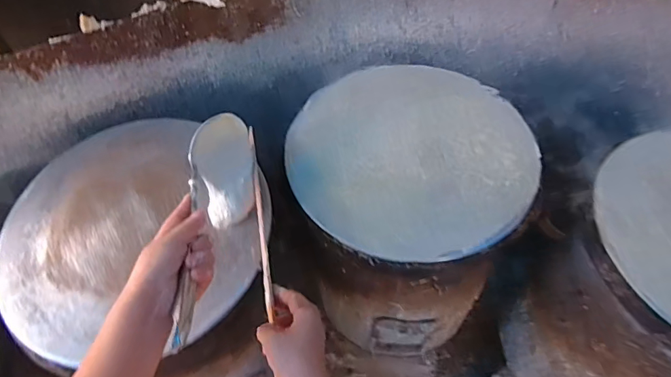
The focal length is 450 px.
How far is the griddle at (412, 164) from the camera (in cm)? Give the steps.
Endpoints: (284, 164), (541, 164)
Actual size ~ 39.4 cm
Apparent size = 541 - 284 = 257 px
Depth = focal length * actual size / apparent size = 450 * 39.4 / 257 = 69.0 cm
